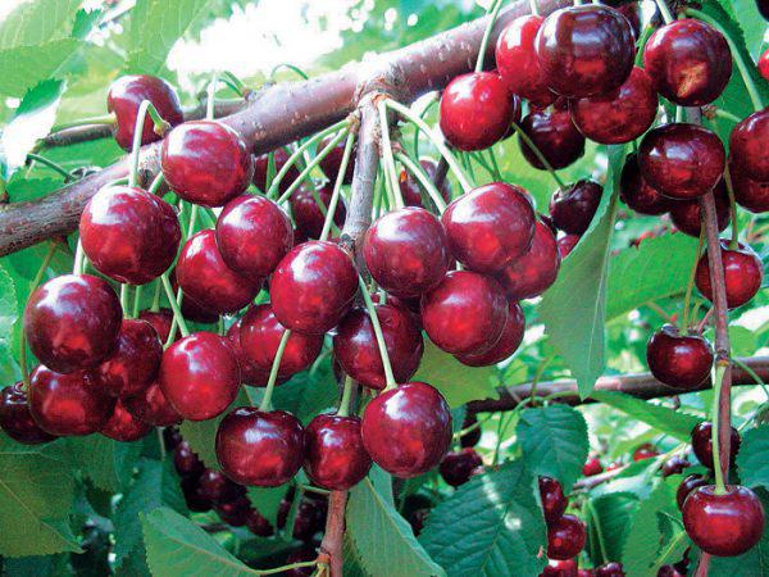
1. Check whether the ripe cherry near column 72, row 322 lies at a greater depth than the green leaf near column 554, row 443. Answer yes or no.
no
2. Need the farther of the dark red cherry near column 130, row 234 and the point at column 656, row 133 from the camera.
the point at column 656, row 133
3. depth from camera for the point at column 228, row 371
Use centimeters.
29.3 cm
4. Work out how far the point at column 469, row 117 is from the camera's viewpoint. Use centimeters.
31.7 cm
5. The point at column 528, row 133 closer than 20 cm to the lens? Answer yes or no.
no
